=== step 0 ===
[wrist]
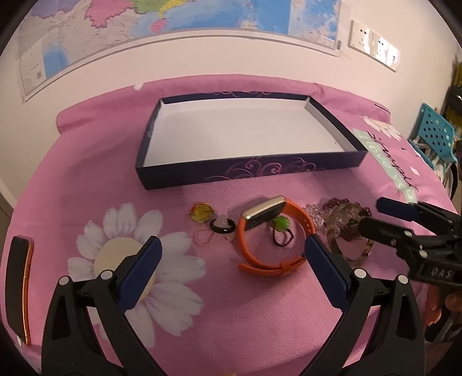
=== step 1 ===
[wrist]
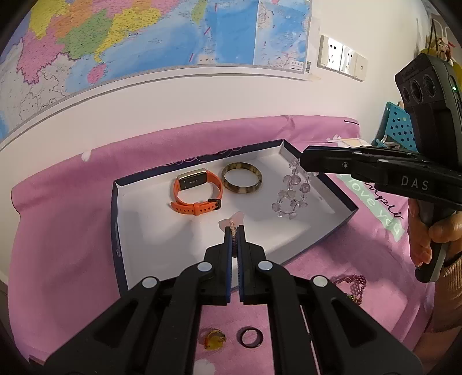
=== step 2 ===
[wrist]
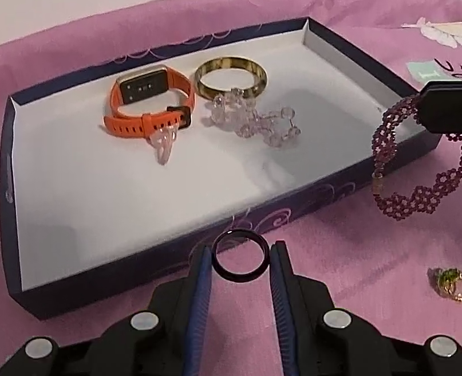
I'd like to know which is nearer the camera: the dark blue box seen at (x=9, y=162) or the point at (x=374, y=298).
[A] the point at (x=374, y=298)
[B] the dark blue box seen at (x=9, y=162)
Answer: [A]
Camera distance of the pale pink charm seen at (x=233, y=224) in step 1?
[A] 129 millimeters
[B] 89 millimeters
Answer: [A]
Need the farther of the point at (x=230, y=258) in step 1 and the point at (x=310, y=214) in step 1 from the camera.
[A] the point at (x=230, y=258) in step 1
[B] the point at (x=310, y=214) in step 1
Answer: [B]
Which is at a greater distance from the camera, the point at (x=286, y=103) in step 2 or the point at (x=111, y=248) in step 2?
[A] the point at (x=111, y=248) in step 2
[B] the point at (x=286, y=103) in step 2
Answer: [B]
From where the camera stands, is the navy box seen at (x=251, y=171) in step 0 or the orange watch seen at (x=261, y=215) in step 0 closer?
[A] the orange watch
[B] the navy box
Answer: [A]
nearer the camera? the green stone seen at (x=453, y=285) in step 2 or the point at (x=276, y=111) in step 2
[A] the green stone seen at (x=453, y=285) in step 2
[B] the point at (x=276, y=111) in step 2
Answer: [A]
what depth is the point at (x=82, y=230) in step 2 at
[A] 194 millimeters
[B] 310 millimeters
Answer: [A]
